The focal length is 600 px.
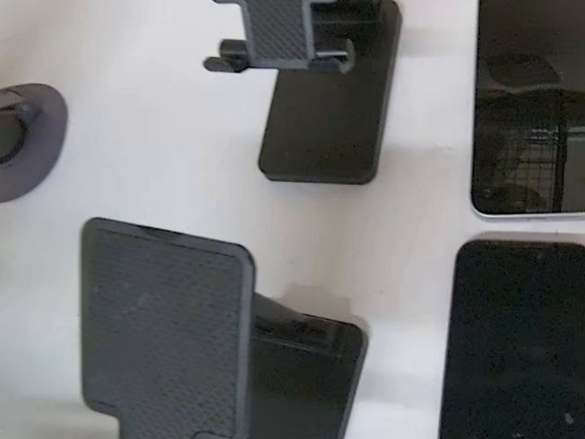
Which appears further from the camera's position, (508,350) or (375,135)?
(375,135)

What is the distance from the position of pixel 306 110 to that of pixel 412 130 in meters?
0.065

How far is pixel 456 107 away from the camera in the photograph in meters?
0.344

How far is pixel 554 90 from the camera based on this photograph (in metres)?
0.314

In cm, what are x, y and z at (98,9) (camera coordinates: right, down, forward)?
(-12.3, -13.3, 48.5)

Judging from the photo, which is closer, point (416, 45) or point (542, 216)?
point (542, 216)

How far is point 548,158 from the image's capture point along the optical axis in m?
0.301

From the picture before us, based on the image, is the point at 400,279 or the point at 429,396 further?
the point at 400,279

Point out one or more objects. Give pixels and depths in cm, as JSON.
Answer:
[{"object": "round-base stand", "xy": [8, 142], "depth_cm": 45.3}]

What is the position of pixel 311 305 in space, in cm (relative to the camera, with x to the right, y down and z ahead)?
(1.3, 4.4, 33.2)

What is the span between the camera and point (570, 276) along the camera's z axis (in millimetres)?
271

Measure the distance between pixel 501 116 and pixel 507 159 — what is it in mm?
25

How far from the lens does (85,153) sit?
436 mm

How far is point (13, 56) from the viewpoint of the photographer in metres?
0.495

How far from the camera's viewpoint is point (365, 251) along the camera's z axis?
33.1cm

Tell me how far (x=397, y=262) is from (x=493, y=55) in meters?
0.125

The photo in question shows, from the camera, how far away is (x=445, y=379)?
0.279 metres

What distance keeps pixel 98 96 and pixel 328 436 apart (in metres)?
0.272
